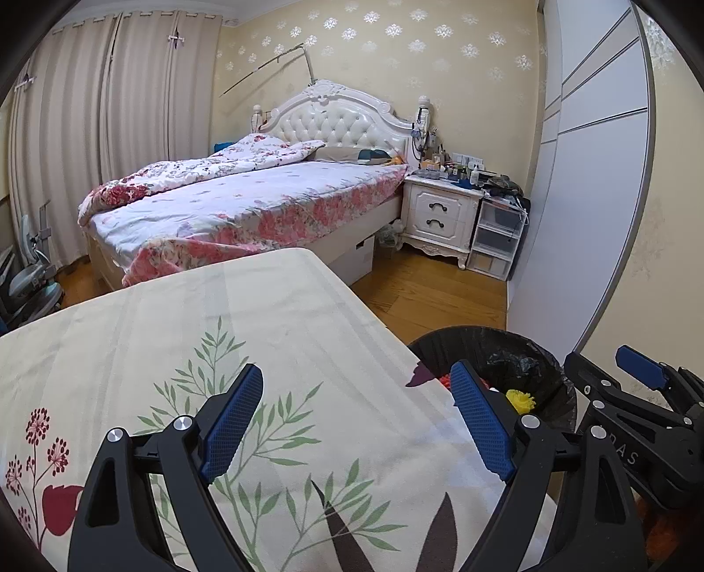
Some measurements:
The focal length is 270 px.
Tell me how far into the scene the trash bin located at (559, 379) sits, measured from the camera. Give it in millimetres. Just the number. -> 303
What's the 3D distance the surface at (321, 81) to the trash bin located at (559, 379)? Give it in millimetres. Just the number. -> 2691
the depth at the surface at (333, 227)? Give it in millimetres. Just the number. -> 1135
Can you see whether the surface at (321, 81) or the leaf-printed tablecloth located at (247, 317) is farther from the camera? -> surface at (321, 81)
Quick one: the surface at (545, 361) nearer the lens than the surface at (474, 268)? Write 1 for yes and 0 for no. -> 1
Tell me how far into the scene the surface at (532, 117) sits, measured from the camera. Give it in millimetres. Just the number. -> 1375
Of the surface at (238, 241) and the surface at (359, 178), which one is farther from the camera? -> surface at (359, 178)
